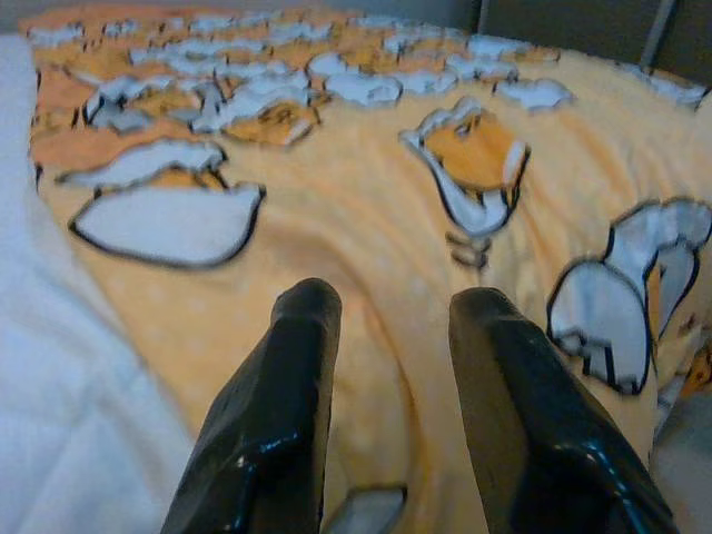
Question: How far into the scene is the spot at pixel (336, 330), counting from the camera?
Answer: 86mm.

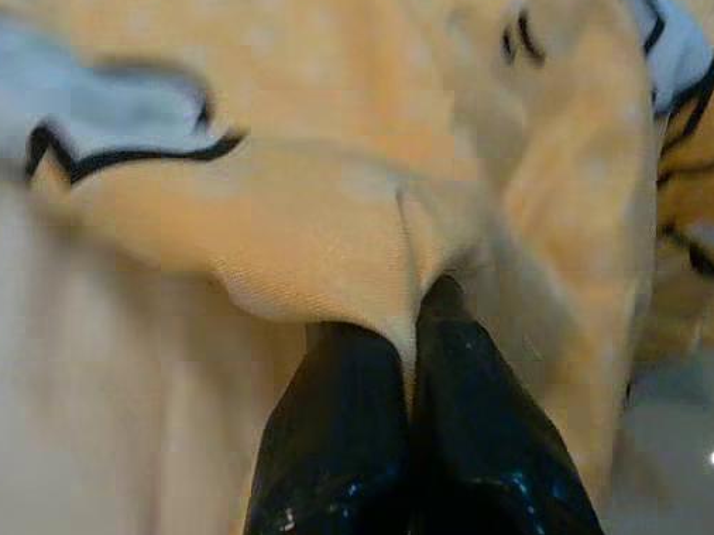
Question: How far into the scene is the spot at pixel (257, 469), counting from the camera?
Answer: 66mm.

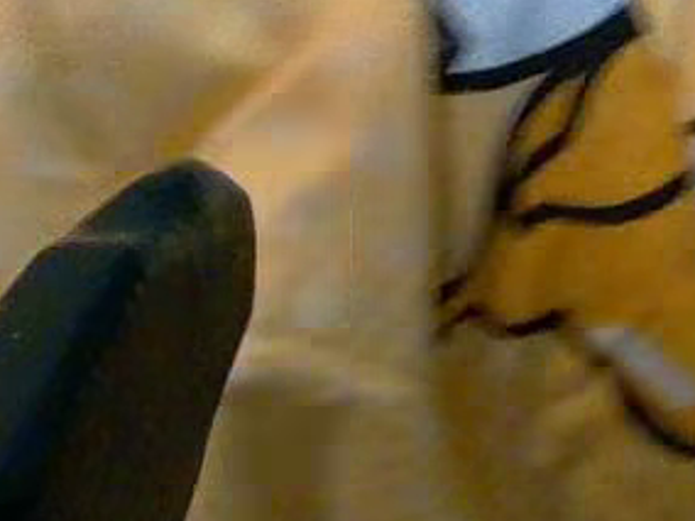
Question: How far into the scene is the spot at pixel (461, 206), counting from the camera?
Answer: 262mm.

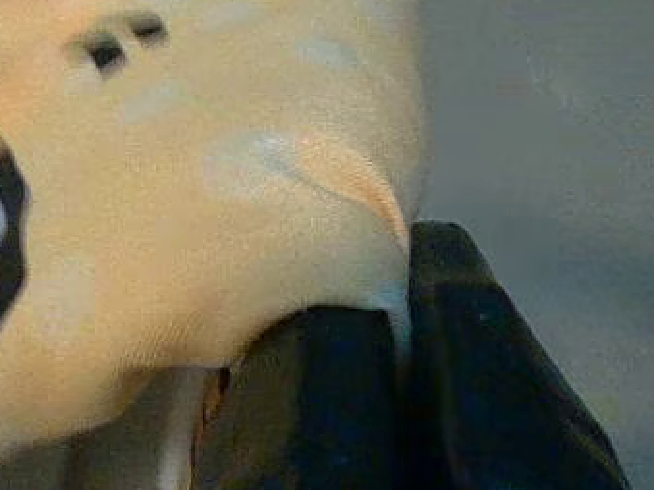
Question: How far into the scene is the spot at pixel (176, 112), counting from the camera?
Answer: 102mm.

